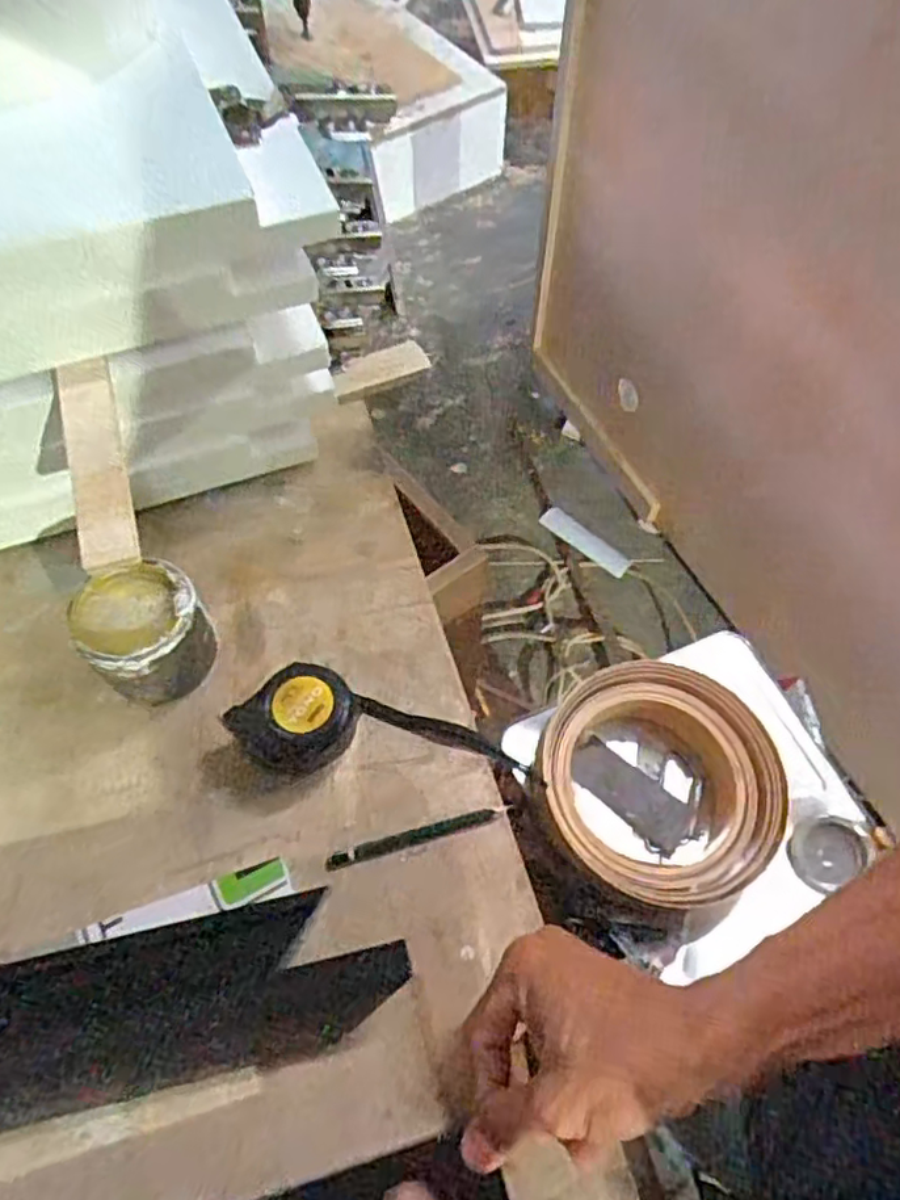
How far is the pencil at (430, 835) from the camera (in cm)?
45.3
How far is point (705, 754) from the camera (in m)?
0.572
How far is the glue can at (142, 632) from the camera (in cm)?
48.2
